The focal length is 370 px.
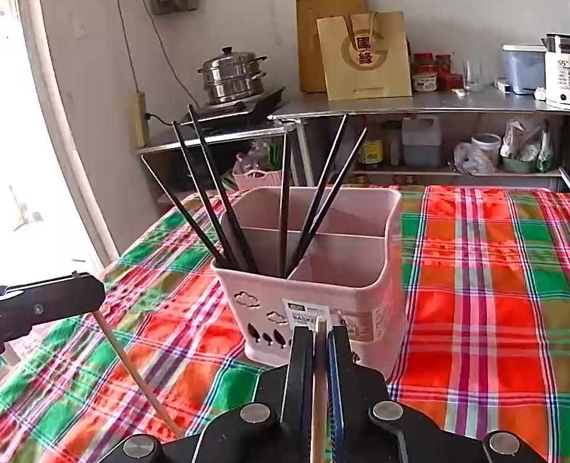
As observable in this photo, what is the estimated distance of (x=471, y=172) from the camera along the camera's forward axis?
1.349 m

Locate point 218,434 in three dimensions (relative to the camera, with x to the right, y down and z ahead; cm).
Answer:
(-1.4, 4.2, 6.8)

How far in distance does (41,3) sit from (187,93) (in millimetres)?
908

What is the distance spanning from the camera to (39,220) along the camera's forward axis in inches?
126.27

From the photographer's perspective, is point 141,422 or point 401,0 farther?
point 401,0

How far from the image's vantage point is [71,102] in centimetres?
120.3

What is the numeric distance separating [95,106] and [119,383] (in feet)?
4.229

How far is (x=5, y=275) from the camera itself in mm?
2379

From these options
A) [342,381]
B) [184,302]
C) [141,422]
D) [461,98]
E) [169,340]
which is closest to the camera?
[342,381]

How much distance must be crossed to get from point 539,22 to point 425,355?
60.28 inches

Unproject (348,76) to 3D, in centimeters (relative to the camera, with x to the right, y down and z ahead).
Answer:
(22.2, -56.9, 126.9)

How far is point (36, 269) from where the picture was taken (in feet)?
7.500

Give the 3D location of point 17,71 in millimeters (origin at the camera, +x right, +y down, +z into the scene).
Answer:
(-1083, -641, 1109)

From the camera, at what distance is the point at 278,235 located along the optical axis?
320mm

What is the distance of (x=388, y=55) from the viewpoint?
1.187 m

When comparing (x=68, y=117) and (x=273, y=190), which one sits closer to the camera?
(x=273, y=190)

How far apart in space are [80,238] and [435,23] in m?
1.747

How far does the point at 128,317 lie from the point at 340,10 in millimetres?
1438

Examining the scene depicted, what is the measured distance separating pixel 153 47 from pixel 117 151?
1.722 feet

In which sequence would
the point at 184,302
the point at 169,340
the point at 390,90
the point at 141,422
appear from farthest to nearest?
the point at 390,90, the point at 184,302, the point at 169,340, the point at 141,422

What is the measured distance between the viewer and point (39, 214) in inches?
123.89

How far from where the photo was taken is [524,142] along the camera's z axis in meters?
1.236

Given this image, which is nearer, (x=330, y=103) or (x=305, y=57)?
(x=330, y=103)
